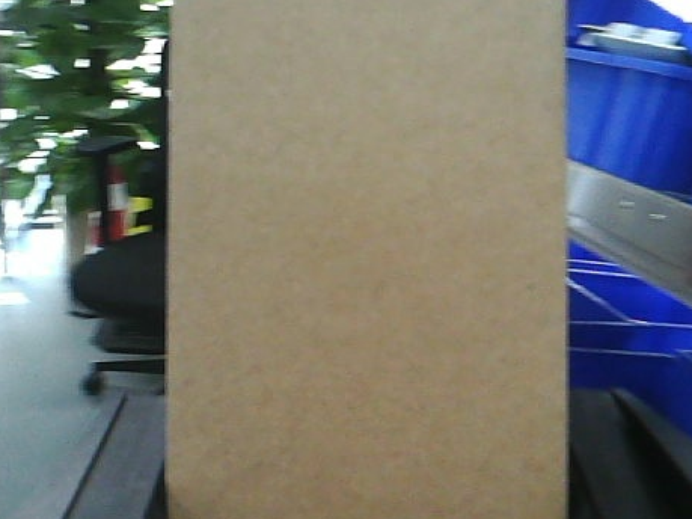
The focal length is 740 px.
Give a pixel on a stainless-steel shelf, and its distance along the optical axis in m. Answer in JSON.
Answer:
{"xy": [689, 255], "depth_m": 0.878}

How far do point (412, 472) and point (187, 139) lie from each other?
0.05 m

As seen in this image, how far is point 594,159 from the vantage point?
3.461ft

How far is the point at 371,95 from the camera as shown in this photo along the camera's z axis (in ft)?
0.28

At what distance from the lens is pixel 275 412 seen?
0.09 meters

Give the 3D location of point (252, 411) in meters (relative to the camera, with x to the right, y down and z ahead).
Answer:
(-0.011, 0.017, 0.086)

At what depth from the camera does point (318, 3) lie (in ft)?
0.28

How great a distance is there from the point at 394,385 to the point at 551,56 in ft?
0.14

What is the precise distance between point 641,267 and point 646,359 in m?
0.67

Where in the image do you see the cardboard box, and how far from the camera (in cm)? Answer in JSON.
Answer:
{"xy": [371, 248], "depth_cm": 8.7}

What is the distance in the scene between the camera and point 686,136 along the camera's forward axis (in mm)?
987

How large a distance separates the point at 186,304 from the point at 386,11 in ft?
0.14

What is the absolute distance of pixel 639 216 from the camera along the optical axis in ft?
3.11

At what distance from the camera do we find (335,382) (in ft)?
0.28

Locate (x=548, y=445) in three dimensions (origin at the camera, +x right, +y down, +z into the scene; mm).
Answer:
(24, 22, 87)

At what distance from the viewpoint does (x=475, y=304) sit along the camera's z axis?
87mm
